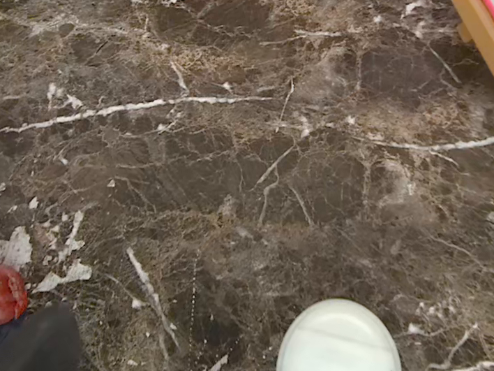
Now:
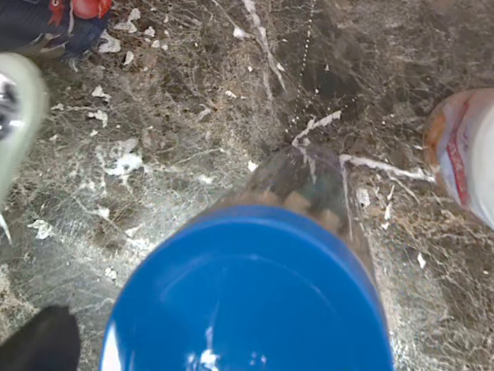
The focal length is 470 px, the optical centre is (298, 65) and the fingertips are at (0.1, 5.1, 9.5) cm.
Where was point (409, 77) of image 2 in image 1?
[279, 310]
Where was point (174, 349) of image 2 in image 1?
out of view
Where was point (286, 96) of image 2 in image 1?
[180, 352]
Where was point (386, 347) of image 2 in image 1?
out of view
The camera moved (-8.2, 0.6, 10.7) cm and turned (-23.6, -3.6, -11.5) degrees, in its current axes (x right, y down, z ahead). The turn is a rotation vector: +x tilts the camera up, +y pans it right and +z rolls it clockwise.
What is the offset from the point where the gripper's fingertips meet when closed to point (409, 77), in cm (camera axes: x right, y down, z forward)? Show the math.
Match in image 1: (279, 310)
Lens distortion: small
With the camera's turn undone = (279, 310) rotated by (23.6, 3.6, 11.5) degrees = (284, 93)
Disparity in x = 284 - 409 = -125 px
Pixels from centre = 284 - 298 = -14 px
Depth = (focal length × move right - pixels from centre × move ahead) / disparity = (470 × (-8.2) - (-14) × 10.7) / (-125) = (-3854 - (-149.8)) / (-125) = -3704.2 / (-125) = 29.6 cm
Right of the camera = (x - centre x) × depth / focal length = (409 - 298) × 29.6 / 470 = 7.0 cm
Down from the camera = (y - centre y) × depth / focal length = (77 - 65) × 29.6 / 470 = 0.8 cm
From the fingertips = (right, down, depth) - fingertips = (7.0, 0.8, 29.6) - (0.1, 5.1, 9.5) = (6.9, -4.3, 20.1) cm
Between the fingers? no
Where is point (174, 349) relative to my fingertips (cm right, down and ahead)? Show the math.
Match in image 1: out of view, so can't triangulate
Depth by eye ≈ 11.0 cm
Right of the camera ≈ -2.9 cm
Down from the camera ≈ 6.2 cm
From the fingertips = (right, down, depth) - fingertips = (-2.9, 6.2, 11.0) - (0.1, 5.1, 9.5) = (-3.0, 1.1, 1.5) cm
Between the fingers? maybe
